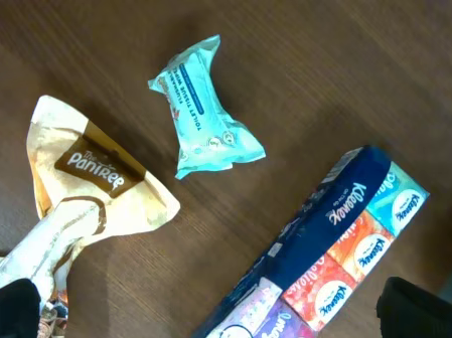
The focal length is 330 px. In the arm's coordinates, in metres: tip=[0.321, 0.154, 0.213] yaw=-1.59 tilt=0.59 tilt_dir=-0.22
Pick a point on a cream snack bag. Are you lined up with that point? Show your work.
Cream snack bag: at (104, 200)
Going straight down, the gripper lands at: (189, 243)
Offset right in the image ≈ -0.073 m
Offset up in the image ≈ 0.039 m
Image right, in the arm's axes = (cos(yaw), sin(yaw)) = (cos(-1.59), sin(-1.59)) = (-0.019, -1.000)
Image up, in the arm's axes = (-sin(yaw), cos(yaw)) = (1.000, -0.019)
Move = offset right · image right + offset up · image up = -0.073 · (-0.019, -1.000) + 0.039 · (1.000, -0.019) = (0.040, 0.072) m
Target = tip + move = (0.321, 0.154) + (0.040, 0.072) = (0.361, 0.226) m
Distance to move = √(0.040² + 0.072²) = 0.082 m
Lined up (within 0.02 m)? 0.082 ≥ 0.02, so no
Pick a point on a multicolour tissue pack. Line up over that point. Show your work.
Multicolour tissue pack: at (292, 292)
Going straight down, the gripper lands at: (189, 243)
Offset right in the image ≈ 0.083 m
Offset up in the image ≈ -0.034 m
Image right, in the arm's axes = (cos(yaw), sin(yaw)) = (cos(-1.59), sin(-1.59)) = (-0.019, -1.000)
Image up, in the arm's axes = (-sin(yaw), cos(yaw)) = (1.000, -0.019)
Move = offset right · image right + offset up · image up = 0.083 · (-0.019, -1.000) + (-0.034) · (1.000, -0.019) = (-0.036, -0.082) m
Target = tip + move = (0.321, 0.154) + (-0.036, -0.082) = (0.285, 0.072) m
Distance to move = √((-0.036)² + (-0.082)²) = 0.090 m
Lined up to begin with (within 0.02 m)? 0.090 ≥ 0.02, so no
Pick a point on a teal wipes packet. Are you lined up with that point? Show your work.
Teal wipes packet: at (217, 144)
Going straight down, the gripper lands at: (189, 243)
Offset right in the image ≈ 0.021 m
Offset up in the image ≈ 0.088 m
Image right, in the arm's axes = (cos(yaw), sin(yaw)) = (cos(-1.59), sin(-1.59)) = (-0.019, -1.000)
Image up, in the arm's axes = (-sin(yaw), cos(yaw)) = (1.000, -0.019)
Move = offset right · image right + offset up · image up = 0.021 · (-0.019, -1.000) + 0.088 · (1.000, -0.019) = (0.088, -0.023) m
Target = tip + move = (0.321, 0.154) + (0.088, -0.023) = (0.409, 0.131) m
Distance to move = √(0.088² + (-0.023)²) = 0.091 m
Lined up (within 0.02 m)? 0.091 ≥ 0.02, so no
